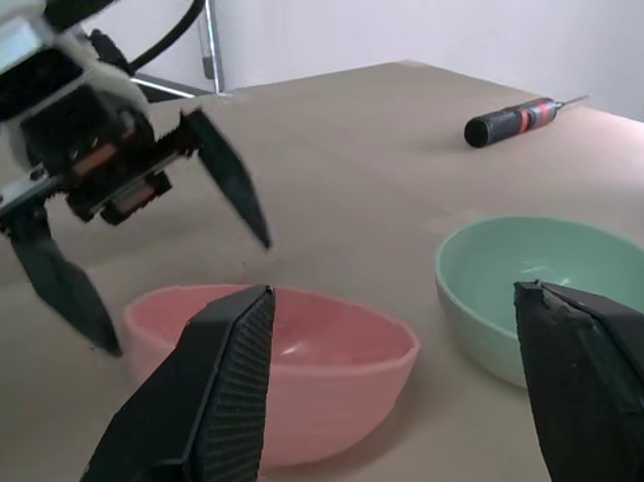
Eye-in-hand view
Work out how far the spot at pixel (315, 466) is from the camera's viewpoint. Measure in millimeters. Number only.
235

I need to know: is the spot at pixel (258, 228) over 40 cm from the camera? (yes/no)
No

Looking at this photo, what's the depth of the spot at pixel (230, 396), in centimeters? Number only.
7.1

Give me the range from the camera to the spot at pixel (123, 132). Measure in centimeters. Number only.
23.9

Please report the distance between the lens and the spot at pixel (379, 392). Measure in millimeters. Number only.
221

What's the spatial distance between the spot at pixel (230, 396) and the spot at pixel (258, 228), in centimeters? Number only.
21.6

